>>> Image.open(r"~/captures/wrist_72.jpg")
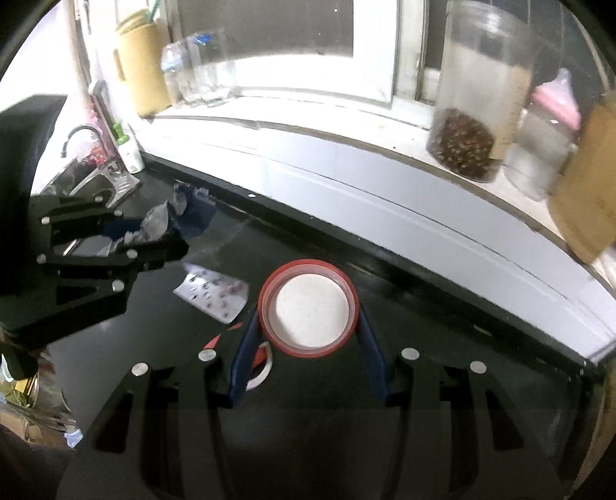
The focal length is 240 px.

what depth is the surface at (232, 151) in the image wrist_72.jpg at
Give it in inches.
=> 12.9
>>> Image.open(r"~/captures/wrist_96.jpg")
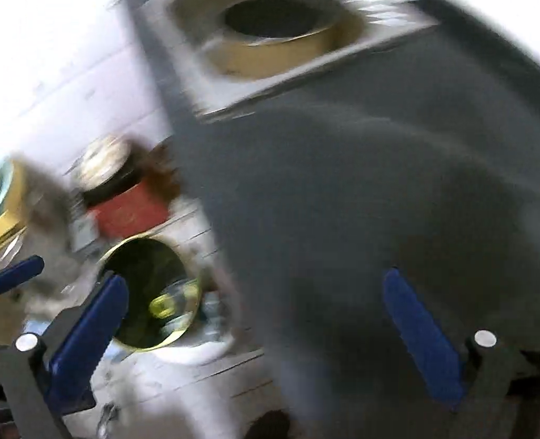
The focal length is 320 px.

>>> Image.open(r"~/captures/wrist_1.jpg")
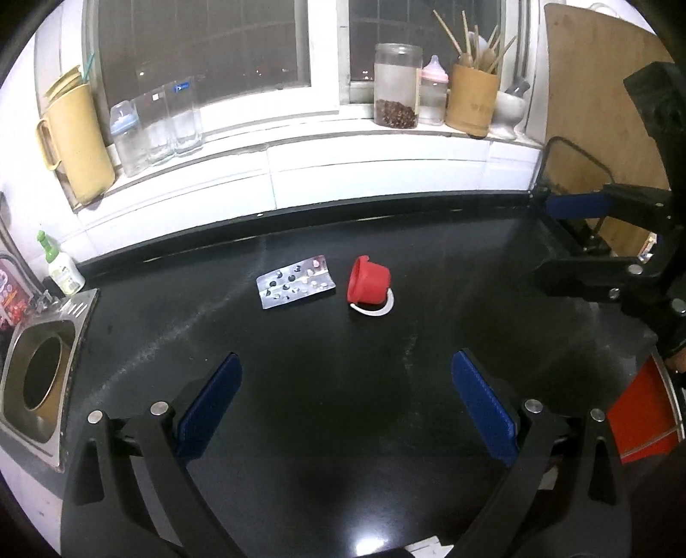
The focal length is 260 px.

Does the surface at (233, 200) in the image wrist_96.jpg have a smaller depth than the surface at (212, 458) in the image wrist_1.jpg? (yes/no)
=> no
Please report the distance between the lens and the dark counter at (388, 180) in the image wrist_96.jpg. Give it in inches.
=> 12.4
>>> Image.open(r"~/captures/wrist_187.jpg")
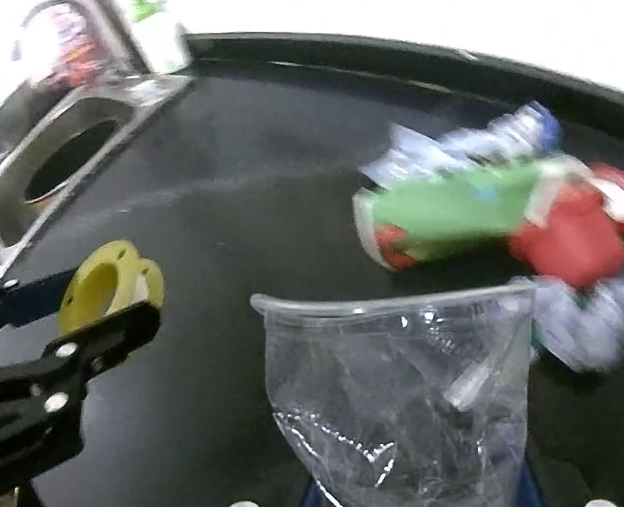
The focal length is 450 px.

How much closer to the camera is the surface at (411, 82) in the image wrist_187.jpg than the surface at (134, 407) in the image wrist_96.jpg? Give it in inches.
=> 19.0
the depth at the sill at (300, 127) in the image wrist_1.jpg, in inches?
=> 16.1
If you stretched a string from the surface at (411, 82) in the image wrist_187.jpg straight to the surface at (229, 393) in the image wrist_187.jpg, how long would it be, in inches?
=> 13.3
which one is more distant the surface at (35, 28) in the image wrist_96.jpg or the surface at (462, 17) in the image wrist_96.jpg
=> surface at (35, 28) in the image wrist_96.jpg
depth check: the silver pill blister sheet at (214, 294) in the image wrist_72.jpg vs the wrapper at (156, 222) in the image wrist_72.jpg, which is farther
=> silver pill blister sheet
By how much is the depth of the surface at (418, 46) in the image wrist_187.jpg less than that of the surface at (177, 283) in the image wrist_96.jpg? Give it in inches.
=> 16.3
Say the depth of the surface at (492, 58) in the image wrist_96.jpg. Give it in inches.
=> 14.7
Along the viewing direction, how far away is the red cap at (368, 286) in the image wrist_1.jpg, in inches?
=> 12.7
